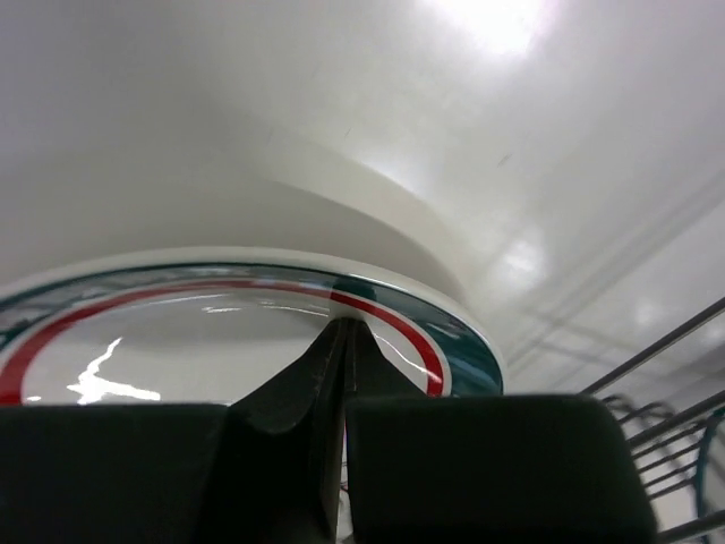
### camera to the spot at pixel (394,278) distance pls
13.4 centimetres

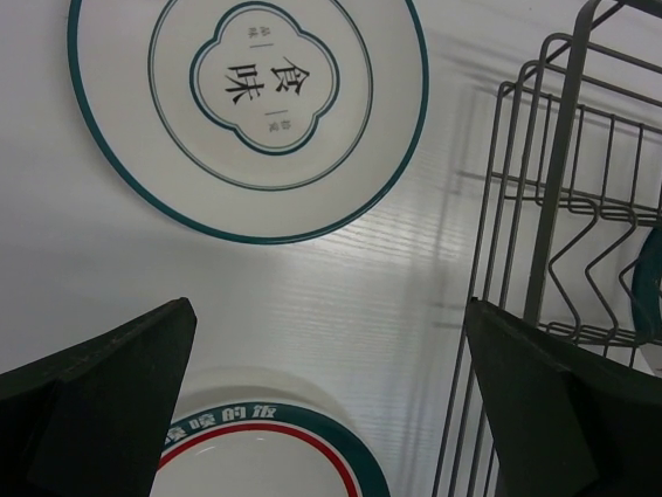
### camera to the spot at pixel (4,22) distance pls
23.9 centimetres

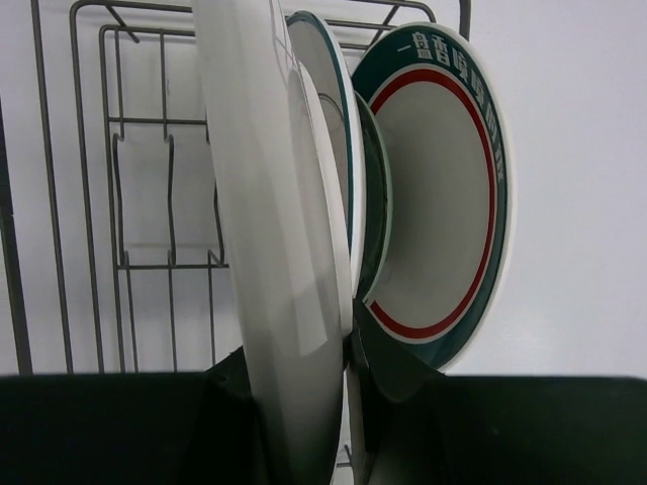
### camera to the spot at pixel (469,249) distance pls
18.4 centimetres

